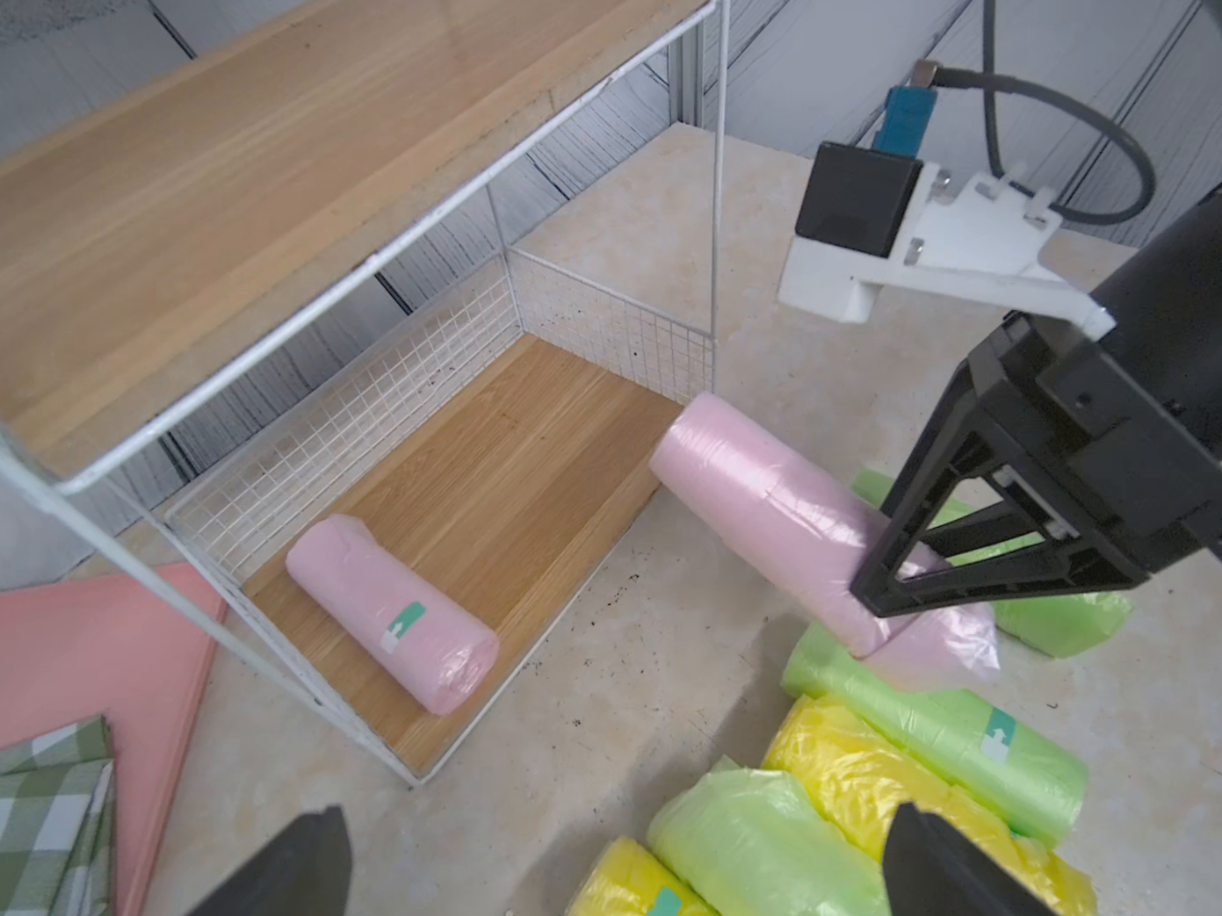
real length of the pink roll near (423, 638)?
Options: 0.285 m | 0.134 m | 1.302 m | 0.610 m
0.134 m
Which is further into the scene, the yellow roll near (856, 777) or the pink roll near (423, 638)?
Options: the yellow roll | the pink roll
the pink roll
depth of the green roll near (1020, 774)
Options: 0.254 m | 0.167 m | 0.385 m
0.254 m
